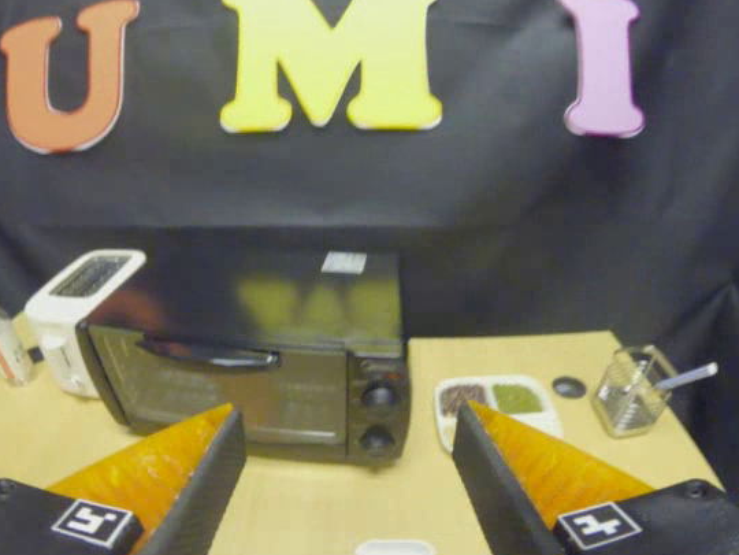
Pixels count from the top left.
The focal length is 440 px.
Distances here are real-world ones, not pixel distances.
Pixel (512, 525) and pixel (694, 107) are 85.0 cm apart.
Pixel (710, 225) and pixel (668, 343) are 30.3 cm apart.
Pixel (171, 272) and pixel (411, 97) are 44.9 cm apart.
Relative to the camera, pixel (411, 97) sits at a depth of 61.9 cm.
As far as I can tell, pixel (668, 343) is 78.8 cm from the camera.
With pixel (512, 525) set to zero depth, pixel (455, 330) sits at 68.8 cm.
